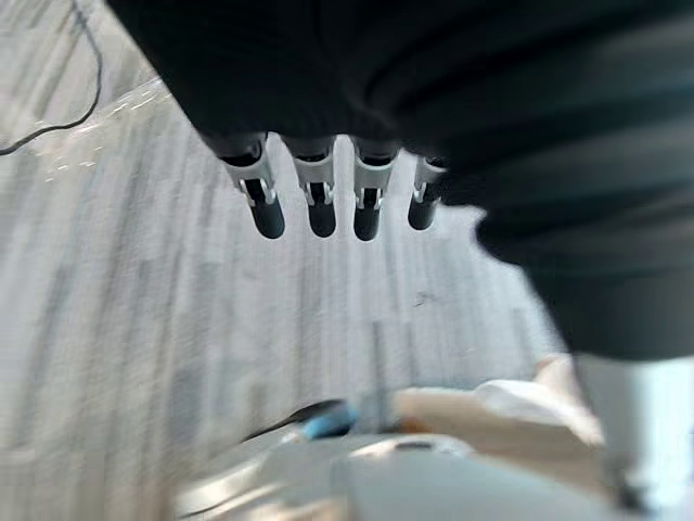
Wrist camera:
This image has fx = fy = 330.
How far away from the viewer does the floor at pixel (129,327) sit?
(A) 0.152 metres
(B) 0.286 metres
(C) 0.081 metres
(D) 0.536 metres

(D) 0.536 metres

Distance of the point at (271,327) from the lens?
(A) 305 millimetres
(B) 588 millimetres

(B) 588 millimetres

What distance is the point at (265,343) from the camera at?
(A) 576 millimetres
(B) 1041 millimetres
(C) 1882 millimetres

(A) 576 millimetres

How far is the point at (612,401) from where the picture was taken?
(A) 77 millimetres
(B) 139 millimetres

(A) 77 millimetres

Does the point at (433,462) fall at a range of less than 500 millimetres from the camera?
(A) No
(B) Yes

(B) Yes

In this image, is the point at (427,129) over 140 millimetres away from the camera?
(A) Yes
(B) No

(B) No

